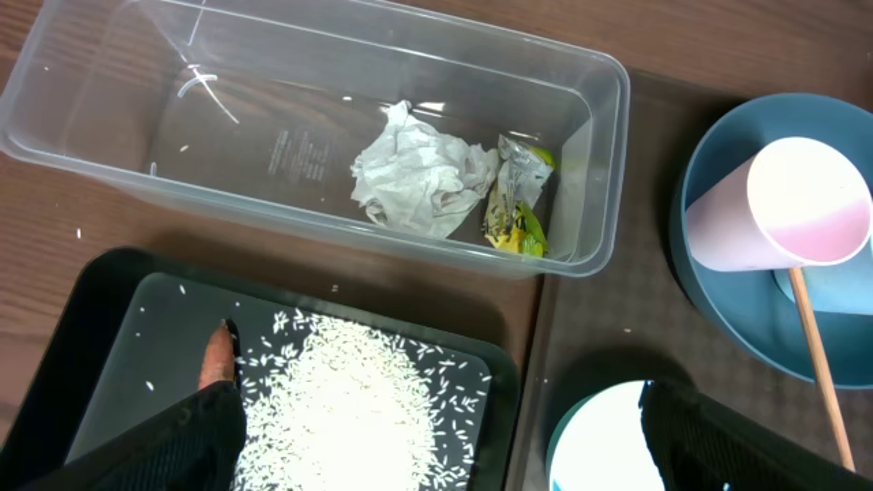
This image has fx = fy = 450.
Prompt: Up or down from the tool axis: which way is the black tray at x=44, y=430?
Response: To aim directly at the black tray at x=44, y=430, the end effector must shift, in its own frame, down.

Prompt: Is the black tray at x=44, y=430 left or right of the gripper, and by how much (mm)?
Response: 229 mm left, roughly.

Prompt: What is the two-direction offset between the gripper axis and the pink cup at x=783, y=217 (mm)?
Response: To line the gripper up with the pink cup at x=783, y=217 in its own frame, it should move 217 mm right and 33 mm down.

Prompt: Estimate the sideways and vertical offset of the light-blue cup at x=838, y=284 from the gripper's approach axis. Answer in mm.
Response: Move the gripper 255 mm right and 73 mm down.

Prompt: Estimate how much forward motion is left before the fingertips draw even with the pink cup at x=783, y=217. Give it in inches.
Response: That'd be 7.3 in.

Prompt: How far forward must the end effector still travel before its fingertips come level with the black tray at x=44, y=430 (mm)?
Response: Roughly 110 mm ahead of the tips.

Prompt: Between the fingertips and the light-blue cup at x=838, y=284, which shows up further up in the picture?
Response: The light-blue cup at x=838, y=284 is further up in the picture.

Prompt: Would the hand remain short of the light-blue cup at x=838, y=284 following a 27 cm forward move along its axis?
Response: No.

